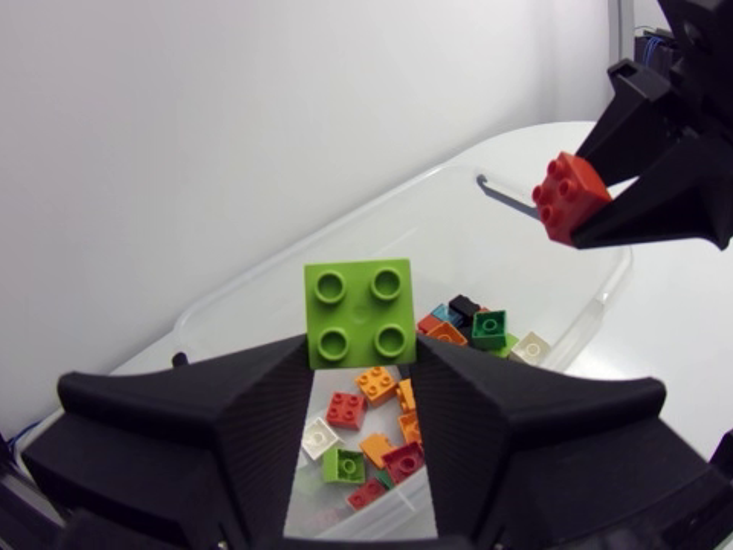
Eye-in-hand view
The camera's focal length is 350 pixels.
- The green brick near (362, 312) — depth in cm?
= 9.6
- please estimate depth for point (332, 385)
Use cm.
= 34.2
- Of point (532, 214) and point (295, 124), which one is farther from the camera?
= point (295, 124)
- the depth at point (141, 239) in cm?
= 39.3
